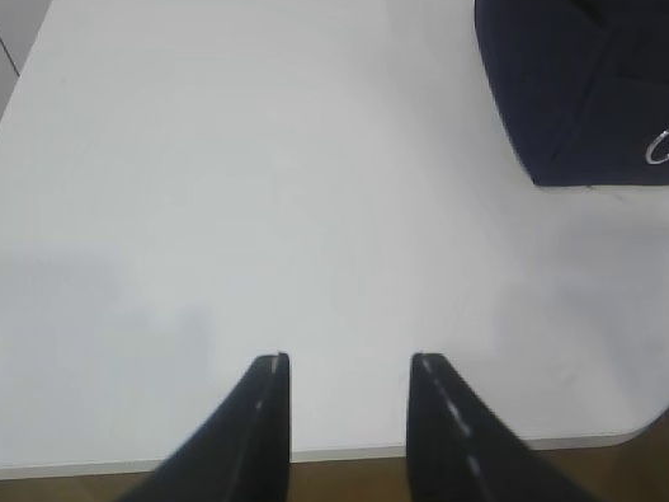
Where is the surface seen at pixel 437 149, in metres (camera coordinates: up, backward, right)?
(0.072, -0.441, 0.073)

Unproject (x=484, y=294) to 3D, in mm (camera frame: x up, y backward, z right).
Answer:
(-25, -365, 88)

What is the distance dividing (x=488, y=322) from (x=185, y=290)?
0.173 meters

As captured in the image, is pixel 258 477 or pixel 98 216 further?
pixel 98 216

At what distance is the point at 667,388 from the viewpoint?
33.3cm

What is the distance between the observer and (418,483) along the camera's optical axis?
107 mm

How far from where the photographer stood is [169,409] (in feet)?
1.032

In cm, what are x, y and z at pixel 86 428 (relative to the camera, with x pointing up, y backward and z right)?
(-8.6, -30.7, -12.0)

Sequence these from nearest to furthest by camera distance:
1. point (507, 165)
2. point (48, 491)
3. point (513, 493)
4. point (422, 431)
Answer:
1. point (513, 493)
2. point (422, 431)
3. point (48, 491)
4. point (507, 165)

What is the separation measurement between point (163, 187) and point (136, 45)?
0.162m

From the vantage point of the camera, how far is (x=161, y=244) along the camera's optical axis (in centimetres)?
37.8

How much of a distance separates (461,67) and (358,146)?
0.425 ft

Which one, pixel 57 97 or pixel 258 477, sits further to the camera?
pixel 57 97

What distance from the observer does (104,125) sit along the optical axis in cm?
44.2

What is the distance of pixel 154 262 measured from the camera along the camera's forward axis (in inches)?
14.57

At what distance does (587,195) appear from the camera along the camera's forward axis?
0.419 m

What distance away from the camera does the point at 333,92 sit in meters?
0.476

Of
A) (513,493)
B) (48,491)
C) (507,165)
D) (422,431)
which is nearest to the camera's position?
(513,493)

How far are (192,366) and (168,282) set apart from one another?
57mm

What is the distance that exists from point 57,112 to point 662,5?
1.263 ft

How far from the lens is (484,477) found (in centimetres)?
7.7

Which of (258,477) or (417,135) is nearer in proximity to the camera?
(258,477)

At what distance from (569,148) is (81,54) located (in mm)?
371
